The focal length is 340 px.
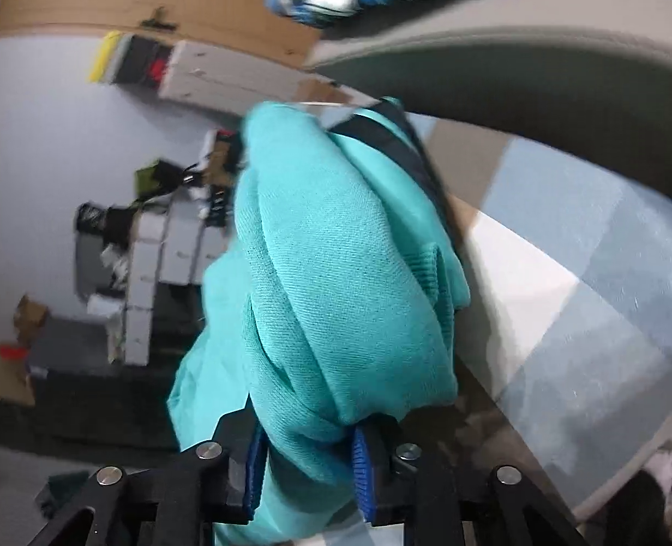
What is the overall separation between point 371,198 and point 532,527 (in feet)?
0.313

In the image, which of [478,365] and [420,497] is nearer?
[420,497]

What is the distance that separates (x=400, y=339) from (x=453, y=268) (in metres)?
0.046

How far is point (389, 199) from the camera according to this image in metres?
0.114

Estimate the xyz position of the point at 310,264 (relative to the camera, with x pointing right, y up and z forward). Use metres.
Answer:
(-0.007, 0.002, 0.087)

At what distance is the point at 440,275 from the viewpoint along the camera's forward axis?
0.110 meters

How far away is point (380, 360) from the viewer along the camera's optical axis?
0.086 metres

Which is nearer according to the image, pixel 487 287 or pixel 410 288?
pixel 410 288

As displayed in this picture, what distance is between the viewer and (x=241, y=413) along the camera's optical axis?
0.298 ft

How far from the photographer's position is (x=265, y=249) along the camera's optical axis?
0.303 feet

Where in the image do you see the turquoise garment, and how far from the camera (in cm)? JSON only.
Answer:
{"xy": [325, 274], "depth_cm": 8.7}

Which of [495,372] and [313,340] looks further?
[495,372]

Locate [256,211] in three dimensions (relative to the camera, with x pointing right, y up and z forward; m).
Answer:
(-0.024, 0.019, 0.098)

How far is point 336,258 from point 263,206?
28 mm

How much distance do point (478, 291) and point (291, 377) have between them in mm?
88

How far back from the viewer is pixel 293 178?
100 millimetres

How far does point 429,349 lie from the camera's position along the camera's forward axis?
88 mm

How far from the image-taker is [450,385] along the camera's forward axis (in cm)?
9.3
